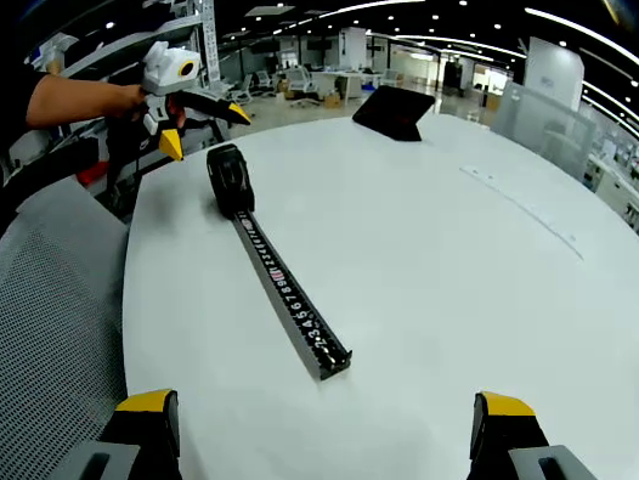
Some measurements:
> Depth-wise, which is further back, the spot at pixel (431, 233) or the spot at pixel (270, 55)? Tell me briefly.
The spot at pixel (270, 55) is farther.
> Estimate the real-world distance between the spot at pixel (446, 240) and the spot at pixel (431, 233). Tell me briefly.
I get 0.7 inches.
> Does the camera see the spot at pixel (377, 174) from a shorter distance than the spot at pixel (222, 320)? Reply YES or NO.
NO
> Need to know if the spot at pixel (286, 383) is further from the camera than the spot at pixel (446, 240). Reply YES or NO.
NO
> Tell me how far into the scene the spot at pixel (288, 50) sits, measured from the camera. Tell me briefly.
The camera is 180.1 inches from the spot at pixel (288, 50).
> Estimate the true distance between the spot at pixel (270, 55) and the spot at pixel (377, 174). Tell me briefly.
My estimate is 233.4 inches.
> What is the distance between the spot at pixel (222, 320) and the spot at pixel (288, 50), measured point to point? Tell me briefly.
Roughly 243.5 inches in a straight line.
